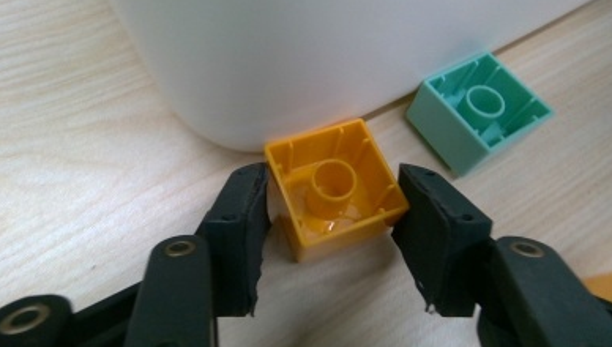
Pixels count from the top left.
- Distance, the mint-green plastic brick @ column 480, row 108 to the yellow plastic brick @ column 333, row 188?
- 2.5 inches
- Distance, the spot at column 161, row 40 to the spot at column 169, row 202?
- 2.1 inches
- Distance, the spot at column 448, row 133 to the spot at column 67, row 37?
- 6.2 inches
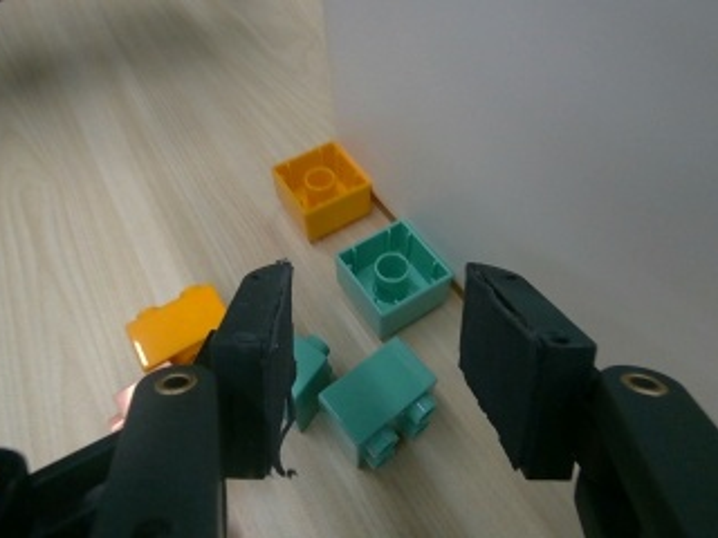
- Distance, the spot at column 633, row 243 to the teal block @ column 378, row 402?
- 3.1 inches
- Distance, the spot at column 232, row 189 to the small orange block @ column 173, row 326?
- 3.7 inches
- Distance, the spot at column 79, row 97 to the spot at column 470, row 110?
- 9.7 inches
